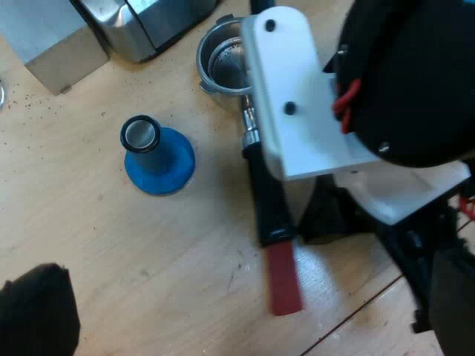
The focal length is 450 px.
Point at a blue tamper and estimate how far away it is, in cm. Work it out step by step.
Position in the image: (159, 162)
Endpoints: (138, 187), (169, 128)
Span in the image = sqrt((169 - 138)^2 + (187 - 128)^2) = 67 px
Actual span ≈ 4.8 cm
Depth = focal length * actual span / span in the image = 450 * 4.8 / 67 = 32.2 cm
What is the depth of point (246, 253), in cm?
32.4
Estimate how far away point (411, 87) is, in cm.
13.4
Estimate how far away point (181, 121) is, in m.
0.345
